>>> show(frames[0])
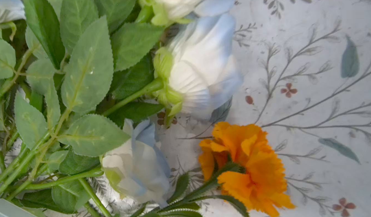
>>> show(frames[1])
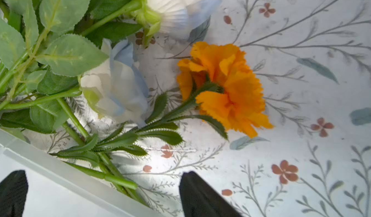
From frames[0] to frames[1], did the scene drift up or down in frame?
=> up
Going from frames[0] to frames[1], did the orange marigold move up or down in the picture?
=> up
